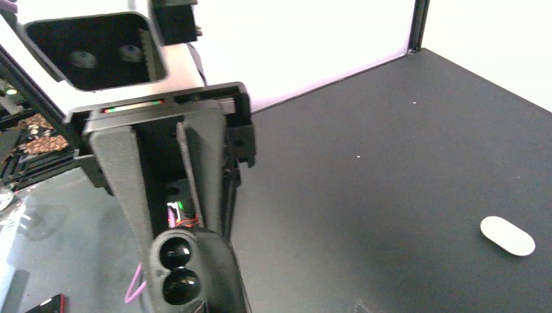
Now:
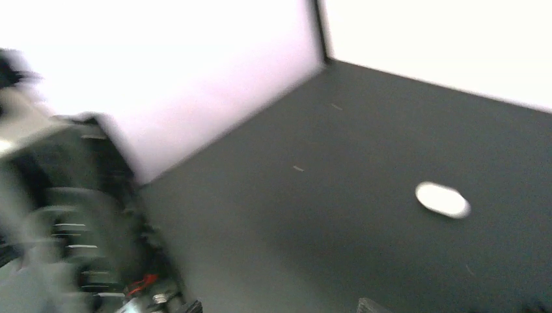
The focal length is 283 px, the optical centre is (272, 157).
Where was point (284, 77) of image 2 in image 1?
[364, 56]
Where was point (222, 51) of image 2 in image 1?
[310, 16]
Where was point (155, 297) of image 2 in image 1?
hidden
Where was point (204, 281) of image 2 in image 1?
[245, 237]
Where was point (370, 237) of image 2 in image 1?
[414, 248]
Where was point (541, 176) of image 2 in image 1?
out of view
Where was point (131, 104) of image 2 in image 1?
[211, 50]
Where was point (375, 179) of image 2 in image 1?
[435, 193]
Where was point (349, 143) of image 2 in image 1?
[418, 147]
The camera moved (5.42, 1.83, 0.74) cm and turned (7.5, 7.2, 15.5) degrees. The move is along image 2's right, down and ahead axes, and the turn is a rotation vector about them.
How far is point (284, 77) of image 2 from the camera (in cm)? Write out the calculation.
In image 1: (364, 56)
Lens distortion: small
Corrected for the turn = (364, 56) rotated by (-7.5, -7.2, -15.5) degrees = (300, 83)
Parallax in x = 300 - 284 = 16 px
Pixels from centre = 300 - 272 = 28 px
Depth = (focal length × move right - pixels from centre × move ahead) / parallax = (283 × 5.42 - 28 × 0.74) / 16 = (1533.86 - 20.72) / 16 = 1513.14 / 16 = 94.6 cm
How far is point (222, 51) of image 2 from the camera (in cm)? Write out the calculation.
In image 1: (310, 16)
Lens distortion: small
Corrected for the turn = (310, 16) rotated by (-7.5, -7.2, -15.5) degrees = (242, 59)
Parallax in x = 242 - 222 = 20 px
Pixels from centre = 242 - 272 = -30 px
Depth = (focal length × move right - pixels from centre × move ahead) / parallax = (283 × 5.42 - (-30) × 0.74) / 20 = (1533.86 - (-22.2)) / 20 = 1556.06 / 20 = 77.8 cm
